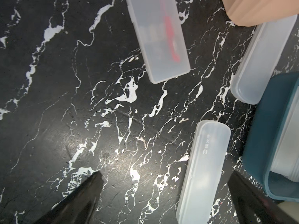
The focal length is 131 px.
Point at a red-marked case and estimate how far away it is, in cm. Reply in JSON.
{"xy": [158, 37], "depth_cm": 19.3}
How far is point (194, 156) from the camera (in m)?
0.248
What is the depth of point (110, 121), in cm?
20.9
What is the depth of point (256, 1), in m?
0.183
